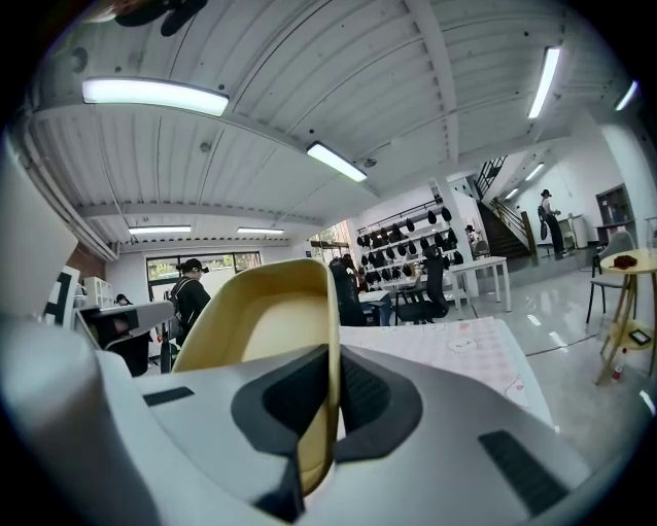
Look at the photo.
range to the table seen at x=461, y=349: 0.31 m.
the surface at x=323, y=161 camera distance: 1.90 m.
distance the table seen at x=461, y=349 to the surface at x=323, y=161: 2.31 m.
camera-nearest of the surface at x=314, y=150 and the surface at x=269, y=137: The surface at x=269, y=137.
